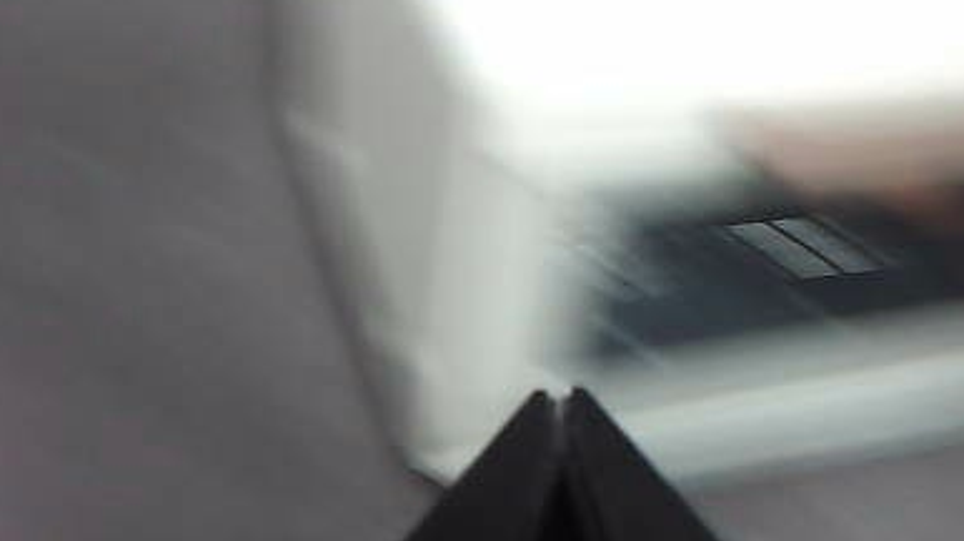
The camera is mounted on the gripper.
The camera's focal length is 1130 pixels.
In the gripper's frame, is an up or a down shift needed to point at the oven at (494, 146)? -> down
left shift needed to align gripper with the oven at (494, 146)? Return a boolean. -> true
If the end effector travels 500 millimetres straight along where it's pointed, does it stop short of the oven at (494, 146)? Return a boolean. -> false
